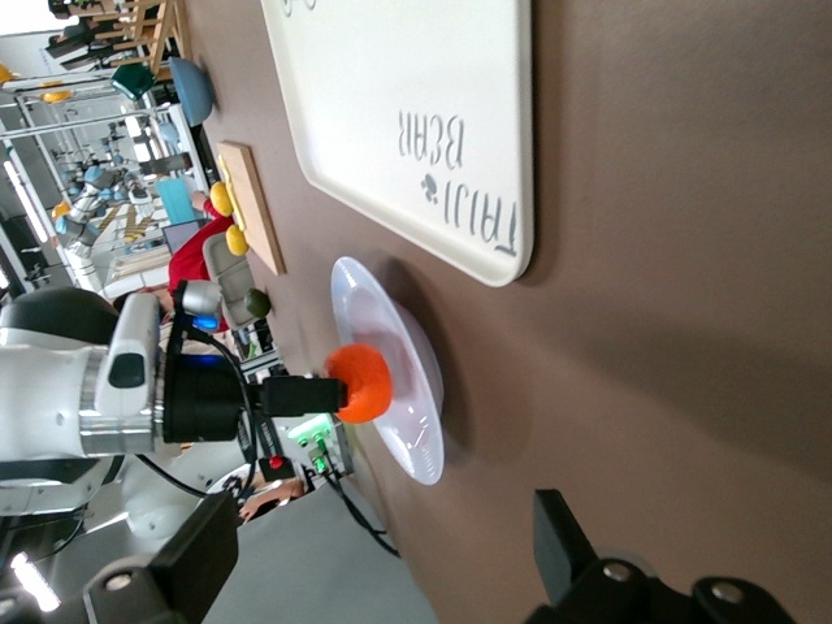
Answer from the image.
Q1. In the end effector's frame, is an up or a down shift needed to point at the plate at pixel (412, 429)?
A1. Down

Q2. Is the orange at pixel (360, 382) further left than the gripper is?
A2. Yes

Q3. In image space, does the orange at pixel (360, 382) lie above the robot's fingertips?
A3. Yes

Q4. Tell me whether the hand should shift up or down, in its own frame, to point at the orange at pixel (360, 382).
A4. Down

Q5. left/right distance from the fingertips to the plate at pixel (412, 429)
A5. Right 0.008 m

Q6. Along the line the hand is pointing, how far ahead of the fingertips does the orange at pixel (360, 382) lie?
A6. Approximately 0.293 m

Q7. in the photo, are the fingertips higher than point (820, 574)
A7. Yes

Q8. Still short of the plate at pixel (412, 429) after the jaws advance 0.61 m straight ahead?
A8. No

